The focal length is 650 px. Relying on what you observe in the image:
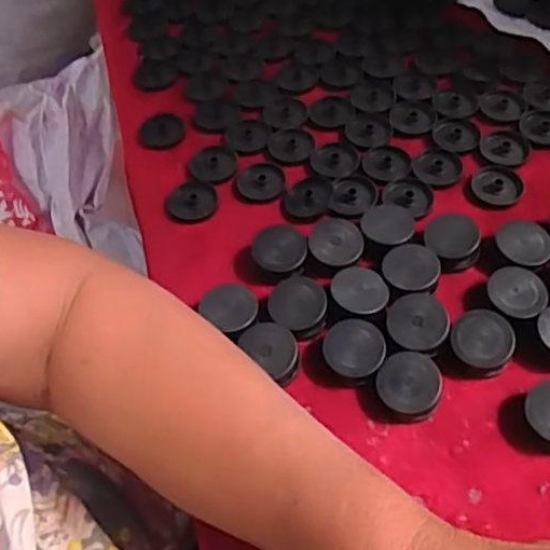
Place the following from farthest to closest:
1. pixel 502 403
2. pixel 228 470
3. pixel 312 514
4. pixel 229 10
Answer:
pixel 229 10 > pixel 502 403 > pixel 228 470 > pixel 312 514

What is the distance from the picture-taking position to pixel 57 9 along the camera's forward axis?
4.493ft

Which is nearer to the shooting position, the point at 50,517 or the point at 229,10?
the point at 50,517

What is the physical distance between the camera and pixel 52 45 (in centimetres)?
143.1

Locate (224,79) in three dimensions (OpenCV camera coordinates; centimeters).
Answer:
(-3.9, -15.5, 50.7)

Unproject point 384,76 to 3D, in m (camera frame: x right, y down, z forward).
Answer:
(0.084, -0.153, 0.487)

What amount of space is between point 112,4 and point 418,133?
0.312m

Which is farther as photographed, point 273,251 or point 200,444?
point 273,251

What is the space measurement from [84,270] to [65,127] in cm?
59.2

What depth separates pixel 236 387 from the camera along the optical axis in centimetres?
27.7

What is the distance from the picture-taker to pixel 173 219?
43.3 centimetres

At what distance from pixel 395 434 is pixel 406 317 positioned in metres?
0.061

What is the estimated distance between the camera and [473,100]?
461 mm

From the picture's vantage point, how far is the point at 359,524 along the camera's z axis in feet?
0.770

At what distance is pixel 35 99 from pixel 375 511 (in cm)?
79.9

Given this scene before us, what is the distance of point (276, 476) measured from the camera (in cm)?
25.2

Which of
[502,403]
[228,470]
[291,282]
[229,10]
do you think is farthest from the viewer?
[229,10]

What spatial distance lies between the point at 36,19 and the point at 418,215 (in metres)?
1.260

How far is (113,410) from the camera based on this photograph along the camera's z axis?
11.43 inches

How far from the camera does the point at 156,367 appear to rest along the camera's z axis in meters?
0.283

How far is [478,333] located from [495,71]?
227mm

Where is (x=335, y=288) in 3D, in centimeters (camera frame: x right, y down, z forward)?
(3.5, 0.7, 36.9)

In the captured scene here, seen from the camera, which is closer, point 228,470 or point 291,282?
point 228,470
